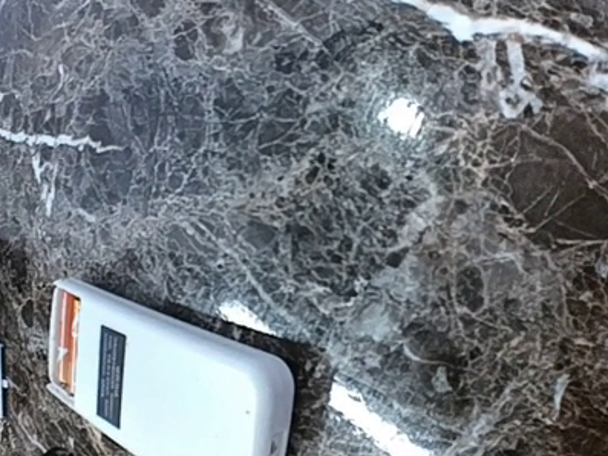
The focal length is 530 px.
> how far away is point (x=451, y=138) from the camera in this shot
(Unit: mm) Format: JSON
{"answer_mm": 131}
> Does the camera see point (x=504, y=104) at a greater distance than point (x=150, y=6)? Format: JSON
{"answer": false}
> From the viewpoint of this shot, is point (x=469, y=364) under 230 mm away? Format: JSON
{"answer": true}
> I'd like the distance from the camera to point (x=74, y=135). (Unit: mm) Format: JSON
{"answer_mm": 243}
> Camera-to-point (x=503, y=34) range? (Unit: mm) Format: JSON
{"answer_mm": 124}
